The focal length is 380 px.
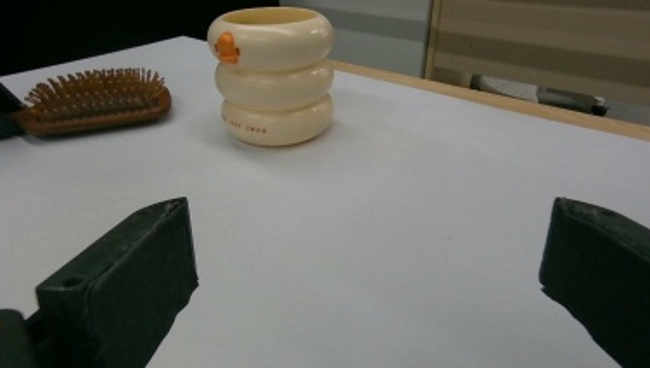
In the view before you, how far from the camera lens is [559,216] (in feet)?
0.274

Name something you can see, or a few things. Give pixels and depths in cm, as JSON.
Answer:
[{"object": "hairbrush", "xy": [97, 99], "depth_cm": 36.1}, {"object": "cup", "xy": [272, 76], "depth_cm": 29.3}]

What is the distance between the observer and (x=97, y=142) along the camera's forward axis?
343 millimetres

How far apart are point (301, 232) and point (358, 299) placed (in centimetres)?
6.1

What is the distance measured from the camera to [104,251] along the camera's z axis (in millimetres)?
65

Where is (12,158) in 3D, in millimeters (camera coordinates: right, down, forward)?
(-264, -22, 322)

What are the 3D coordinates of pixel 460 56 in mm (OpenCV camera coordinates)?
(514, -483, 1408)

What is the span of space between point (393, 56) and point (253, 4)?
1.962 ft

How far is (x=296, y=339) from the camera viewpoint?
0.174m

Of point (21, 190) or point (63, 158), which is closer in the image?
point (21, 190)

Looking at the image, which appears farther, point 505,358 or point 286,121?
point 286,121

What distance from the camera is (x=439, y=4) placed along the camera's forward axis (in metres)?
1.355

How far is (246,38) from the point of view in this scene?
0.275m

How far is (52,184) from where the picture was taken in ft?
0.941

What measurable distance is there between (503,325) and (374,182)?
0.443ft

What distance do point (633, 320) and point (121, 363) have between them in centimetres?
9.3

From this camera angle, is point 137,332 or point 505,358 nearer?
point 137,332

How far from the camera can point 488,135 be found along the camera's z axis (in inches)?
13.42
